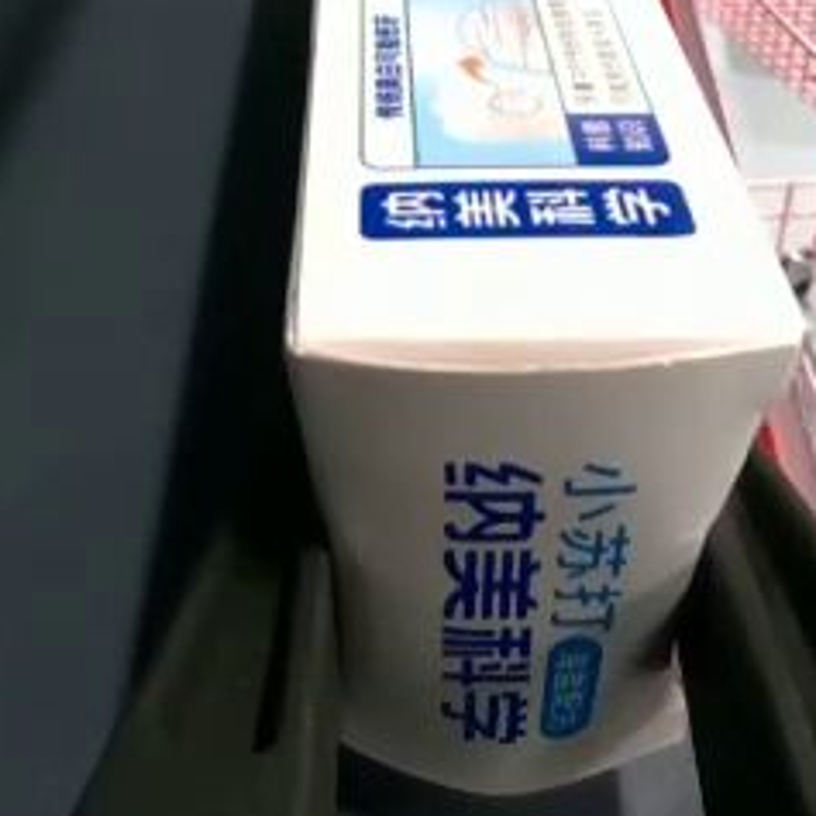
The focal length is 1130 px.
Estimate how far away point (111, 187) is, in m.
0.234
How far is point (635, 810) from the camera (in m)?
0.137
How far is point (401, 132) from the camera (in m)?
0.103
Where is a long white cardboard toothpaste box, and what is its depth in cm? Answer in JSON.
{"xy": [542, 315], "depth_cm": 8.4}
